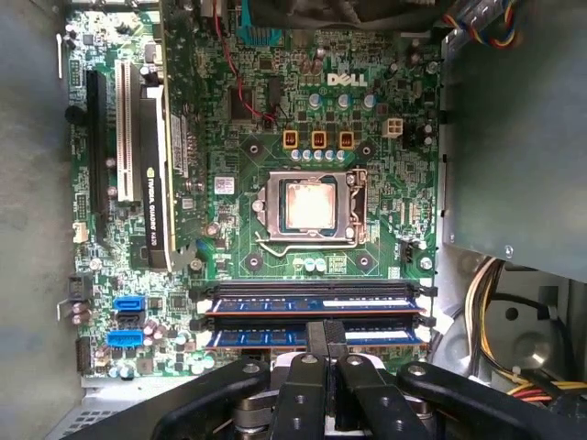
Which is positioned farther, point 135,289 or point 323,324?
point 135,289

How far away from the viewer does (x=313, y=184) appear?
238mm

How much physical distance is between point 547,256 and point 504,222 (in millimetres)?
34

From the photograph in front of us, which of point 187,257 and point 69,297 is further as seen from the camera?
point 69,297

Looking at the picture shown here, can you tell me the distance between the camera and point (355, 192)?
24.2 centimetres

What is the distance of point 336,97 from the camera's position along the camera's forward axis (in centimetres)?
24.0

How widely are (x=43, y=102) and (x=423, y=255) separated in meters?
0.258

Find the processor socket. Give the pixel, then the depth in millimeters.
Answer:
(308, 203), 239 millimeters

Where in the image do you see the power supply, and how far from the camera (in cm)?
(514, 119), 18.1 cm

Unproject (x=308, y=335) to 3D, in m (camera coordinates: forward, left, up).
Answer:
(0.149, -0.006, -0.046)

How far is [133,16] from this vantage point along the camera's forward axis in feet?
0.753

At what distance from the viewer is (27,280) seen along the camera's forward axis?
197 mm

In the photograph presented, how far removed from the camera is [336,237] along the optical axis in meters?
0.241

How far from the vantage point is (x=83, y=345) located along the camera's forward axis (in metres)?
0.242

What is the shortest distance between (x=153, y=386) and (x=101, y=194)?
0.142 m

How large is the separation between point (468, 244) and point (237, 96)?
0.573ft

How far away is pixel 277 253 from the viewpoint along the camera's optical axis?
0.246 meters

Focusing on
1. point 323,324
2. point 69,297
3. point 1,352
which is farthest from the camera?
point 69,297

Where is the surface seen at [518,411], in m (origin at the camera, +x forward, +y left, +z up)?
(0.086, -0.054, -0.045)
